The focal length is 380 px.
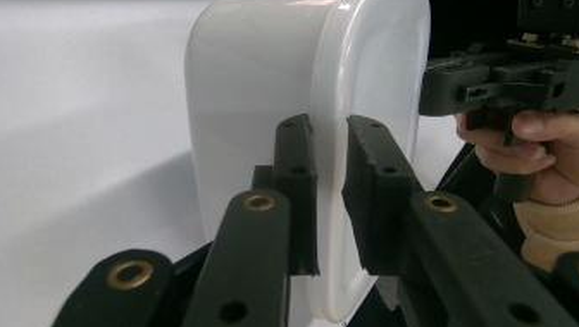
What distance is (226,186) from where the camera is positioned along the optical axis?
173 mm

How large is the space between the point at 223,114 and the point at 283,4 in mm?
51

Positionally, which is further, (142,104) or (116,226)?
(142,104)

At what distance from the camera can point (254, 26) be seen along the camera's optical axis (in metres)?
0.140

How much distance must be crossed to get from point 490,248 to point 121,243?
159mm

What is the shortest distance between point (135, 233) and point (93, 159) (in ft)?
0.134

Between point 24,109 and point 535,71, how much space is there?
0.263 meters

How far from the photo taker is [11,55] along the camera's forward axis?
17.7cm

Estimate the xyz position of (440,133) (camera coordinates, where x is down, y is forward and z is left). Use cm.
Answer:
(-4.0, 49.0, -20.1)

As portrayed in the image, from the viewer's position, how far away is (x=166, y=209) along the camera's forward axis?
19.6 centimetres

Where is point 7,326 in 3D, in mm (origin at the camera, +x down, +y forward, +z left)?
(58, 137, 100)

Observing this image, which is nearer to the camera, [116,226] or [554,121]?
[116,226]

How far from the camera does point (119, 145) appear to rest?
0.194 meters

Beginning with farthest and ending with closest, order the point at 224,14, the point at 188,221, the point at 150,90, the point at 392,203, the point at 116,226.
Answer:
1. the point at 150,90
2. the point at 188,221
3. the point at 116,226
4. the point at 224,14
5. the point at 392,203

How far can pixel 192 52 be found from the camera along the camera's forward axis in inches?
6.37

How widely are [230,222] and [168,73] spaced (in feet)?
0.621

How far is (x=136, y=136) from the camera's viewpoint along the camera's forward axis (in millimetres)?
202

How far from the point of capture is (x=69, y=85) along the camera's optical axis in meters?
0.190

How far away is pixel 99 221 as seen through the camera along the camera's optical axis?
17.2 cm

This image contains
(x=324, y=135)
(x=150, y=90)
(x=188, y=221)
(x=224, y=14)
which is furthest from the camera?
(x=150, y=90)

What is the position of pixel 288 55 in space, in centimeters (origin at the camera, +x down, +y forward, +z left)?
(-3.8, 13.1, 0.0)

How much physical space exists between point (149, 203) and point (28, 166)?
0.053 meters

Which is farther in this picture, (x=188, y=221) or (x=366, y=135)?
(x=188, y=221)
